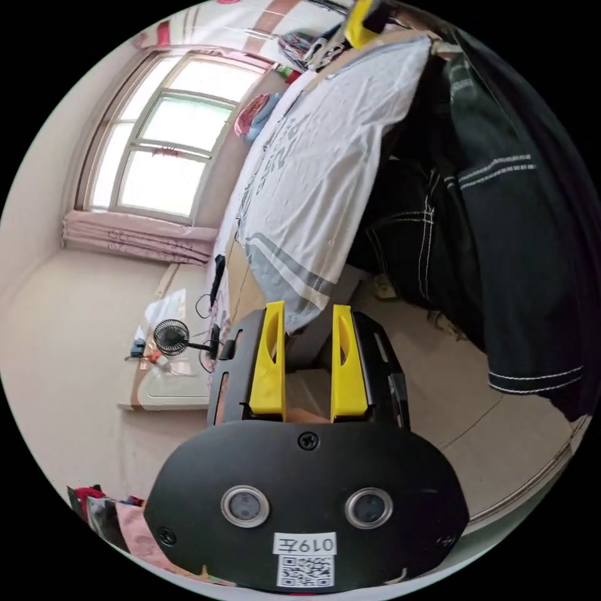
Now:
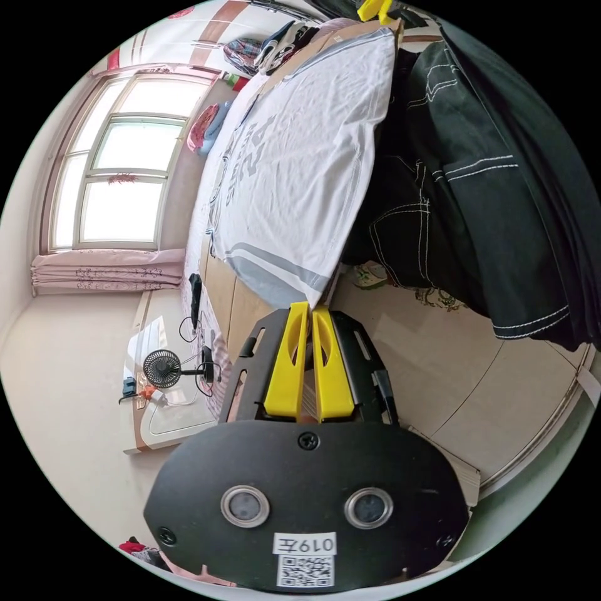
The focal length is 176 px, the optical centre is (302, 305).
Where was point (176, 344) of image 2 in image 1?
[192, 317]
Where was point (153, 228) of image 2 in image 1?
[191, 204]
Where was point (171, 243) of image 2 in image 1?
[205, 222]
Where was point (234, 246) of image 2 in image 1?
[253, 235]
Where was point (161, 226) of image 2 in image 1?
[198, 204]
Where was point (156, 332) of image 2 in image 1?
[176, 303]
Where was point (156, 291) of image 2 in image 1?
[184, 264]
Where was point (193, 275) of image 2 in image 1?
[219, 256]
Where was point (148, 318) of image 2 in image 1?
[171, 289]
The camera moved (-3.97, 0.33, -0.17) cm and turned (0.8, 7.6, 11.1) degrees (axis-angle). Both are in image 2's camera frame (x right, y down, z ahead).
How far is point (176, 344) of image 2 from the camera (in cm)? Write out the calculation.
Match in image 1: (192, 317)
Lens distortion: too large to triangulate
Depth by eye ~ 110.7 cm
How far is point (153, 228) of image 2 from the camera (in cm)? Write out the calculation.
Match in image 1: (191, 204)
Lens distortion: too large to triangulate
Depth by eye ~ 166.6 cm
